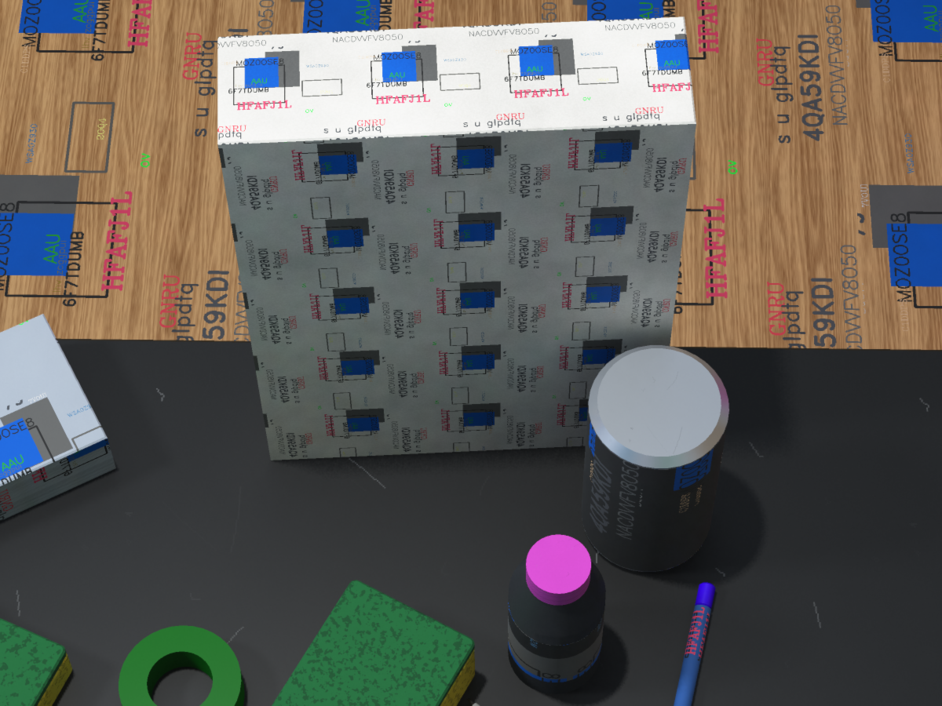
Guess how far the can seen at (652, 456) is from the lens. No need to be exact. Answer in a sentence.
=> The distance from the camera to the can seen at (652, 456) is 1175 millimetres.
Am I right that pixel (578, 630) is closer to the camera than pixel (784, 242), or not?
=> Yep
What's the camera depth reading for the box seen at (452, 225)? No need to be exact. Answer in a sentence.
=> From the look of it, the box seen at (452, 225) is 1125 millimetres from the camera.
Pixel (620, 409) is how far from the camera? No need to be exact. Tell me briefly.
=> The distance between the lens and pixel (620, 409) is 1187 millimetres.
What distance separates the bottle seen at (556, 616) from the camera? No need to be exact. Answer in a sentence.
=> Seen from the camera, the bottle seen at (556, 616) lies at a depth of 1179 millimetres.
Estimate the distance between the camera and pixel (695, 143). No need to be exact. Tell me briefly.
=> Measured from the camera, pixel (695, 143) is 2403 millimetres away.
